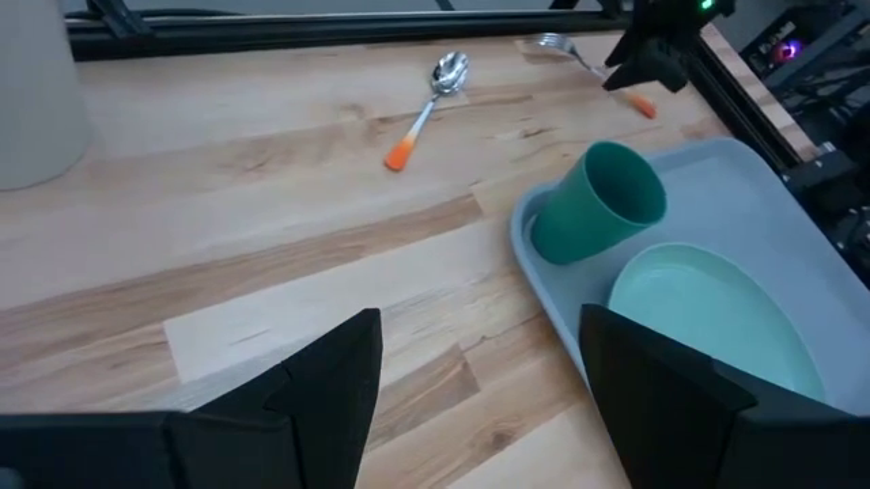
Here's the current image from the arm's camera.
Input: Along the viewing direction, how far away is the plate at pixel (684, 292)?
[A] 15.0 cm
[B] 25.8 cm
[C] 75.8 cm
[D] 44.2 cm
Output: D
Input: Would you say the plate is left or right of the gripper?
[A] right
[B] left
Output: A
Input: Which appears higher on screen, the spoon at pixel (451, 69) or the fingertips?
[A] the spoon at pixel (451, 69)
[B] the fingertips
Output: A
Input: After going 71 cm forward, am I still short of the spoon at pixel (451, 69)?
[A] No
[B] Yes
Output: A
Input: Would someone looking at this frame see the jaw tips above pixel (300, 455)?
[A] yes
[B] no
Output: A
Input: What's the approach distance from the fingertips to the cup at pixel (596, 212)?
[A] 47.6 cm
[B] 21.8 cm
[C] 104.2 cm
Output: B
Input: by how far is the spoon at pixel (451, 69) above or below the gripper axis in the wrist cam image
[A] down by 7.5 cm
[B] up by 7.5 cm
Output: B
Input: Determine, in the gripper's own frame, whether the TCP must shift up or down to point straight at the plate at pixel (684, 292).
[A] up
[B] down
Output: B
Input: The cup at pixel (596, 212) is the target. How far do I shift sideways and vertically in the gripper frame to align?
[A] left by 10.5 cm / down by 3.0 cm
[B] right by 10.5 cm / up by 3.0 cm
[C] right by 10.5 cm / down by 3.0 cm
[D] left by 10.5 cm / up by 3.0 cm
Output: C
